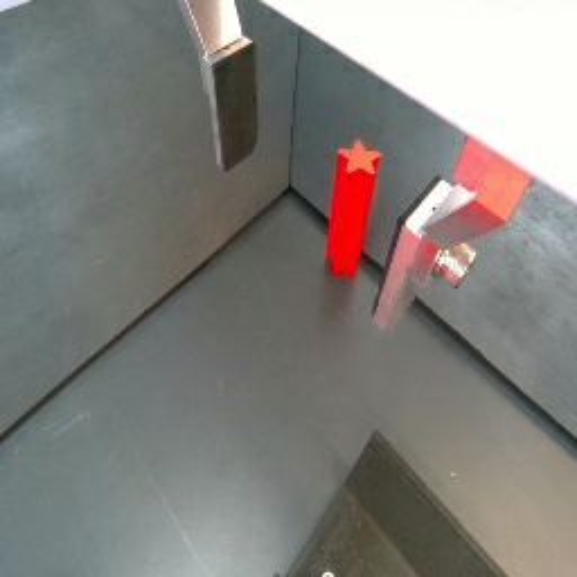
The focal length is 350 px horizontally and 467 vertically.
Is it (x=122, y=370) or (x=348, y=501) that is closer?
(x=348, y=501)

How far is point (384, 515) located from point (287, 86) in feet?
1.115

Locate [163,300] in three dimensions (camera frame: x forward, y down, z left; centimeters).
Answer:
(34.6, 0.7, 11.6)

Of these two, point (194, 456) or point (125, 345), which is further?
point (125, 345)

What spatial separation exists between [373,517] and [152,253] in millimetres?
253

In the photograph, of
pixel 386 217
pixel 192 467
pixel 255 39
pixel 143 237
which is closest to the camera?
pixel 192 467

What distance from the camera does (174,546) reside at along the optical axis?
0.818 ft

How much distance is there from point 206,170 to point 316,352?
176 mm

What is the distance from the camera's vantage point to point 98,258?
0.309 m

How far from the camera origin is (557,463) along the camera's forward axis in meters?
0.277

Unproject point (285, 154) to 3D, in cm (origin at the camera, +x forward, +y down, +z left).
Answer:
(40.6, -11.8, -0.4)

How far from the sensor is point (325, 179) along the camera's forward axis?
1.269 ft

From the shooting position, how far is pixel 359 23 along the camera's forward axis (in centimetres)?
8.0

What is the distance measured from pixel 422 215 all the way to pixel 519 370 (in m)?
0.252

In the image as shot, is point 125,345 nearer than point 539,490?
No

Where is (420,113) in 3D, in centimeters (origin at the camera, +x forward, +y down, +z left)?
(34.0, -12.9, -13.4)

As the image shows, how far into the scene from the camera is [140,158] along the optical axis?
0.324 meters

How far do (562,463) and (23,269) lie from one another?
0.445 metres

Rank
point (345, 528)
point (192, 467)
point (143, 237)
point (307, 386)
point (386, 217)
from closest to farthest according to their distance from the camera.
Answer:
1. point (345, 528)
2. point (192, 467)
3. point (307, 386)
4. point (143, 237)
5. point (386, 217)

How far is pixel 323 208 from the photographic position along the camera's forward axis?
387 millimetres

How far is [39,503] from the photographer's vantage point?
0.262 meters

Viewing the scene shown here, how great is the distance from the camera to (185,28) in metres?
0.342

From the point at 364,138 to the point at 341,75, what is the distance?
2.44 inches
